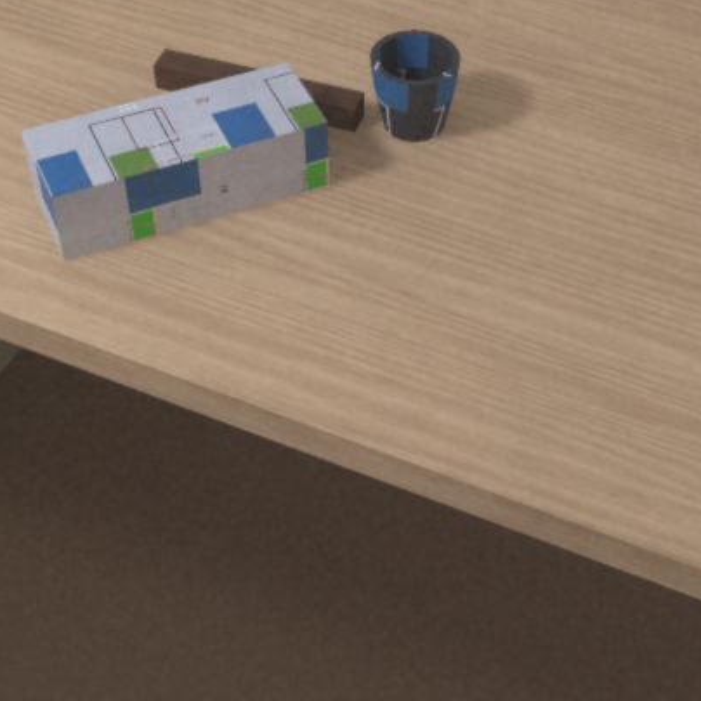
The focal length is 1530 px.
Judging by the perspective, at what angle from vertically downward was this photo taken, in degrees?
42

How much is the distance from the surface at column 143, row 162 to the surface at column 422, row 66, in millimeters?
211

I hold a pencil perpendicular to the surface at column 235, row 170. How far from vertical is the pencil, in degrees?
90

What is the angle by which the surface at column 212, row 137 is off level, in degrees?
0

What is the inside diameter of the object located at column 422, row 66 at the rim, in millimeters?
49

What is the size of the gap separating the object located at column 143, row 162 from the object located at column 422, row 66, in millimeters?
47

